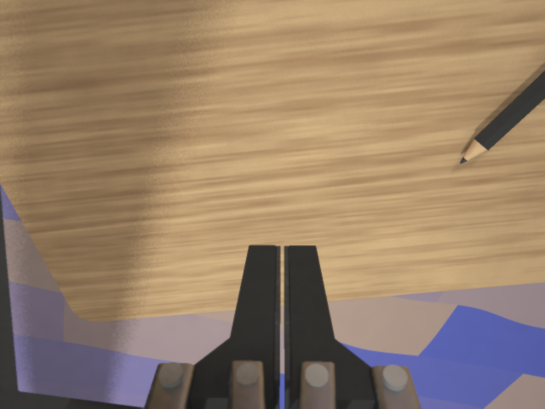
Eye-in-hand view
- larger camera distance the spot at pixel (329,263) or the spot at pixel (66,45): the spot at pixel (329,263)
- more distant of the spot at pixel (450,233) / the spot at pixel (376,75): the spot at pixel (450,233)
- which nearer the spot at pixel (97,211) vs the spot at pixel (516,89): the spot at pixel (516,89)
